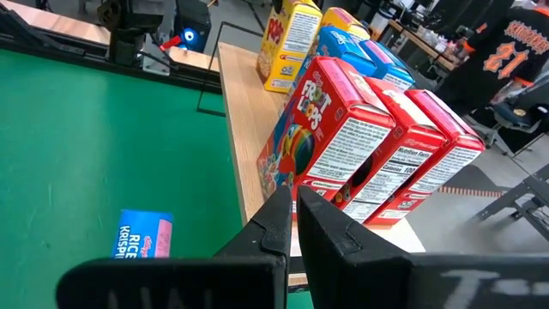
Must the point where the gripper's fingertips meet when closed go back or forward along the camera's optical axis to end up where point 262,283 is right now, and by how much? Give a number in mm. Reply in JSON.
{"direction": "back", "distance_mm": 74}

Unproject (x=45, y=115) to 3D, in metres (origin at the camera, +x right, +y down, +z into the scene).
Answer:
(-0.329, -0.056, 0.401)

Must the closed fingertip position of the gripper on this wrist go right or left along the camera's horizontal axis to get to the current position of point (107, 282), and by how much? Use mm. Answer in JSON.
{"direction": "left", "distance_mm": 31}

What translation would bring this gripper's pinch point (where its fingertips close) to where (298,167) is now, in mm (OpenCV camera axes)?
(10, -9, 98)

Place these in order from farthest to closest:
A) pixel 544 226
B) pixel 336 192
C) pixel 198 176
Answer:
1. pixel 544 226
2. pixel 198 176
3. pixel 336 192

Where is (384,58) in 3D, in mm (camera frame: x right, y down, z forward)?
(120, -101, 294)

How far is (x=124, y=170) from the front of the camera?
0.389m

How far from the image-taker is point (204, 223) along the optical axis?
14.94 inches

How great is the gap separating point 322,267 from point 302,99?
168 mm

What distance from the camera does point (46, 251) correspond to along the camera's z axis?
28.3 centimetres

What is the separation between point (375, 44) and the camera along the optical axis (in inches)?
12.65

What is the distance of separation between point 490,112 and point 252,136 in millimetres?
4621

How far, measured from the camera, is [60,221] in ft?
1.012

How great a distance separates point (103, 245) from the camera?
1.012ft

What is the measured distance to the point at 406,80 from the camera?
294 mm

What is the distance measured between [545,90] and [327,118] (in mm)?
4707

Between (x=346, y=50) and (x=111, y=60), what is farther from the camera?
(x=111, y=60)

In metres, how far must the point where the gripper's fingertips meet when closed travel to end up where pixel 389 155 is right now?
0.120

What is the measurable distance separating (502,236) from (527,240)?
0.327 m

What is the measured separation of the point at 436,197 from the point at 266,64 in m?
2.356

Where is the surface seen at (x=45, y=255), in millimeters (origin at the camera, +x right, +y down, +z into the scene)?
(-230, 102, 280)

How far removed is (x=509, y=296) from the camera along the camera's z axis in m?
0.036

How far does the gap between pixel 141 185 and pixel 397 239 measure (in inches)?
12.80

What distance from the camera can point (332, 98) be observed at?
0.607 ft

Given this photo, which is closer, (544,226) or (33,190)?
(33,190)

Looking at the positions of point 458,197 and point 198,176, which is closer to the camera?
point 198,176

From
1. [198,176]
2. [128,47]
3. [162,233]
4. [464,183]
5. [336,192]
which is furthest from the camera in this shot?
[464,183]
